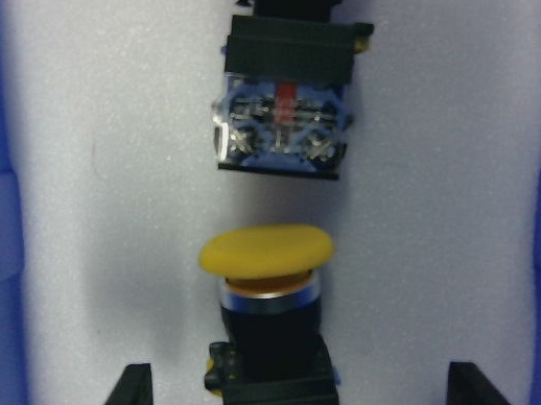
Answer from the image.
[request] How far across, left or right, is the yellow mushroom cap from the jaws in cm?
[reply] 1.5 centimetres left.
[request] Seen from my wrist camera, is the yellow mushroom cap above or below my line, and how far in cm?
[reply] 4.6 centimetres up.
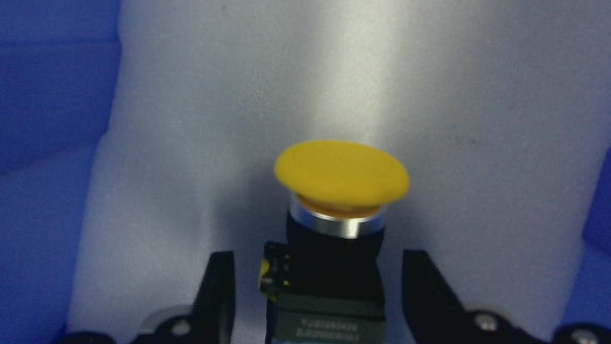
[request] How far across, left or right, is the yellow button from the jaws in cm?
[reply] 0.7 centimetres right.
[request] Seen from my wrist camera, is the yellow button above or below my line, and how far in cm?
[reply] 3.6 centimetres up.
